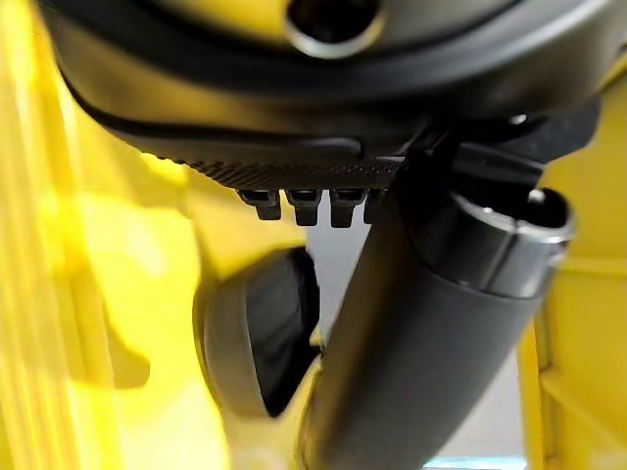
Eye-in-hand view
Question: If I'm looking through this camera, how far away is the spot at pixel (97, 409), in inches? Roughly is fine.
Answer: Roughly 5 inches.

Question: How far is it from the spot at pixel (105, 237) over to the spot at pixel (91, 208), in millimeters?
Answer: Just about 16 millimeters.

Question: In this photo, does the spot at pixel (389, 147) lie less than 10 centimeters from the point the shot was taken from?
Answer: Yes

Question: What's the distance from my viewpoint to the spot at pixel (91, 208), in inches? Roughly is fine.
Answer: Roughly 6 inches.

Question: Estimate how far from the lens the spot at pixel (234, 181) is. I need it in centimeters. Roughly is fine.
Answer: 9 centimeters from the camera.

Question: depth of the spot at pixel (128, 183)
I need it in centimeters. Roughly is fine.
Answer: 18 centimeters from the camera.

